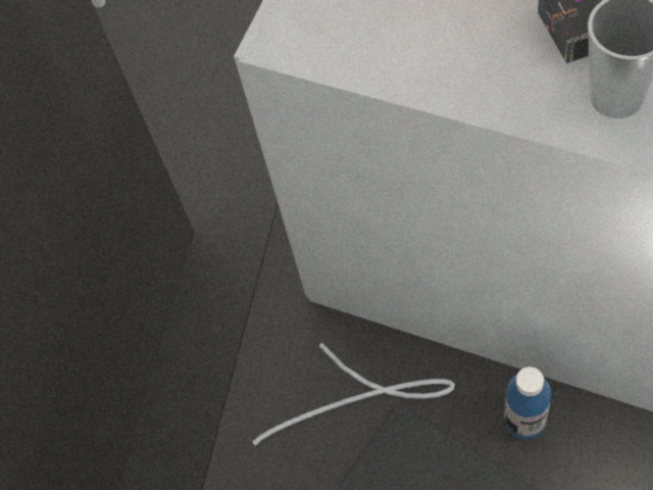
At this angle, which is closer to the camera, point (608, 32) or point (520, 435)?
point (608, 32)

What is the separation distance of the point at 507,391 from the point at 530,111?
1.427 ft

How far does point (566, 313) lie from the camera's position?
1.256 m

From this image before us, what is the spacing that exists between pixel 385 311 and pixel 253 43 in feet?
1.603

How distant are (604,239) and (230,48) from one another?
1643 millimetres

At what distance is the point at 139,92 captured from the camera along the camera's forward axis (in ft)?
8.427

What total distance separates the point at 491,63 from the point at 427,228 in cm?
23.2

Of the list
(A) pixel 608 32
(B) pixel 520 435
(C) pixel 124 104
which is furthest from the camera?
(C) pixel 124 104

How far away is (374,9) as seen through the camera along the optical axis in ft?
3.523

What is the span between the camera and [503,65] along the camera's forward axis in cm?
102.9

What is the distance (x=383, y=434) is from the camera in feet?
4.634

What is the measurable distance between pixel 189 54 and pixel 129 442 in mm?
904

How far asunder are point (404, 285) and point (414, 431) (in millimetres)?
187

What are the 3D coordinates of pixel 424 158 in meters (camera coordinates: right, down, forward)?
(0.092, -0.081, 1.085)

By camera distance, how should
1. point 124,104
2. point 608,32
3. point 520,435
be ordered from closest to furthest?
1. point 608,32
2. point 520,435
3. point 124,104

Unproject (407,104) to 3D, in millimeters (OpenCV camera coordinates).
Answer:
(71, -124, 1021)

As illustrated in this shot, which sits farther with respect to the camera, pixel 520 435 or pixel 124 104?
pixel 124 104

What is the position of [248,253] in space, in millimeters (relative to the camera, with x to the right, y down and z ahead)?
(-158, 18, 2349)

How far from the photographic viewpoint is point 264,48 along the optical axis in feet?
3.501

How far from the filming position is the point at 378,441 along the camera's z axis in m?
1.409

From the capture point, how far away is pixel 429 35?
3.456 ft

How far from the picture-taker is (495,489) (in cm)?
136.5
